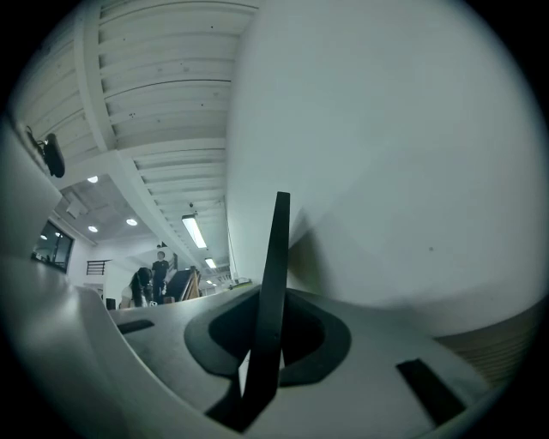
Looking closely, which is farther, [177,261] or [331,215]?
[177,261]

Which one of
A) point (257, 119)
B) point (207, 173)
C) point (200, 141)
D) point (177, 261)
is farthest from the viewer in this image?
point (177, 261)

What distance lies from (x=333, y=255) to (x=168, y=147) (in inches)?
57.13

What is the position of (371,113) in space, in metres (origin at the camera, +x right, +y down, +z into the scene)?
(0.060, -0.066, 0.058)

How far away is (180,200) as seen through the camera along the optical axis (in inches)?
65.10

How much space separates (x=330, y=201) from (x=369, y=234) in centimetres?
4.2

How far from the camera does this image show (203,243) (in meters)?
2.254

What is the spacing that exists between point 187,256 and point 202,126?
3053 millimetres

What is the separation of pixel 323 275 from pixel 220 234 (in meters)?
2.985

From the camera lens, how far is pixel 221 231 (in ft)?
8.902

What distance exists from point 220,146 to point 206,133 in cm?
18.4

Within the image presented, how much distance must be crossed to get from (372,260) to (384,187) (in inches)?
1.88

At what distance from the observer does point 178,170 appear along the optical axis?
4.242 ft

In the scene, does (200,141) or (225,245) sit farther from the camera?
(225,245)

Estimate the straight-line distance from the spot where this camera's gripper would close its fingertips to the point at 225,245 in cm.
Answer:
356.7

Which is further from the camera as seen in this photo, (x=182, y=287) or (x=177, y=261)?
(x=177, y=261)

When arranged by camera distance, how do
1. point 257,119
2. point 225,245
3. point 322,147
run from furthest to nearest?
1. point 225,245
2. point 257,119
3. point 322,147

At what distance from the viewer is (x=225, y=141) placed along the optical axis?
1081 mm

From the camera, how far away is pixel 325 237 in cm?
11.5

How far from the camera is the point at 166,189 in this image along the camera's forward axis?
1411 millimetres

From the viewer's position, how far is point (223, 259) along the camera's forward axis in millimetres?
4177

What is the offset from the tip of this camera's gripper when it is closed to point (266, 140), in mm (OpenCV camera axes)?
(-11, -193, 107)

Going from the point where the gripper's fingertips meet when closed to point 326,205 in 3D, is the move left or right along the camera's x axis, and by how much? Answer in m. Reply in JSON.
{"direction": "right", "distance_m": 0.051}

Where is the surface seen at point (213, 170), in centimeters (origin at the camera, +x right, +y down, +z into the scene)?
(-79.2, -59.6, 148.8)

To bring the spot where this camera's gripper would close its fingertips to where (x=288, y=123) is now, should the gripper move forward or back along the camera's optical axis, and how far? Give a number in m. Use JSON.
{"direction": "forward", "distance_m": 0.037}

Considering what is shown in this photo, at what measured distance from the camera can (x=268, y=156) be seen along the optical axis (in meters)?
0.215

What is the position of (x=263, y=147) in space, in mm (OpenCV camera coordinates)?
(-24, -133, 230)
